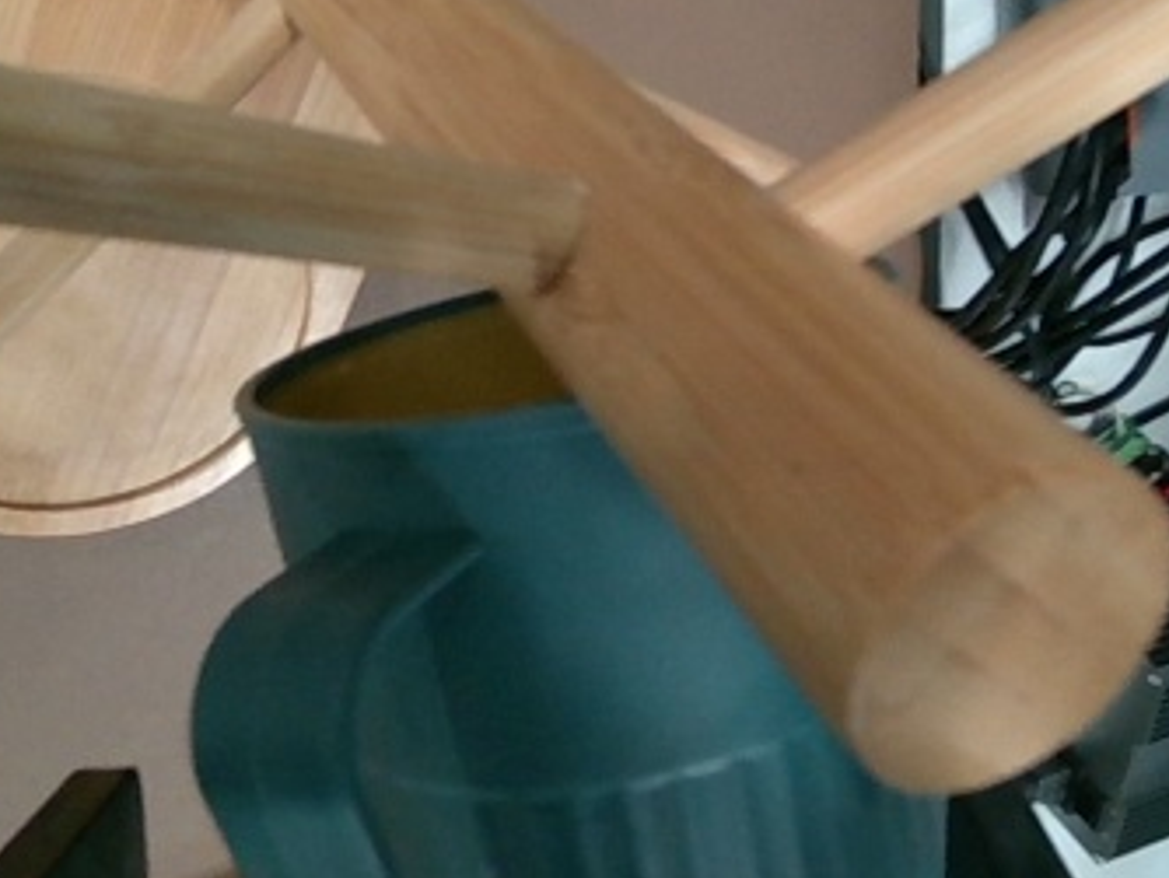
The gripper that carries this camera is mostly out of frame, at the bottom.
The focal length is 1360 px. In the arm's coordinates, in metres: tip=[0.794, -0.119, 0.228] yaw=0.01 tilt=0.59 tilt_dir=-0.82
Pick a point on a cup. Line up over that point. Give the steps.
Cup: pixel (656, 781)
Going straight down, the gripper lands at: (545, 853)
Gap right in the picture: about 0.006 m
Gap up in the picture: about 0.028 m
Picture right, in the arm's axes = (cos(yaw), sin(yaw)) = (cos(0.01), sin(0.01)) = (1.000, 0.010)
Picture up, in the arm's axes = (-sin(yaw), cos(yaw)) = (-0.010, 1.000)
Move = gap right * picture right + gap up * picture up = 0.006 * (1.000, 0.010) + 0.028 * (-0.010, 1.000) = (0.006, 0.028) m
New position = tip + move = (0.794, -0.119) + (0.006, 0.028) = (0.800, -0.091) m
Distance to move = sqrt(0.006^2 + 0.028^2) = 0.029 m
Lined up before moving (within 0.02 m)? 0.029 >= 0.02, so no
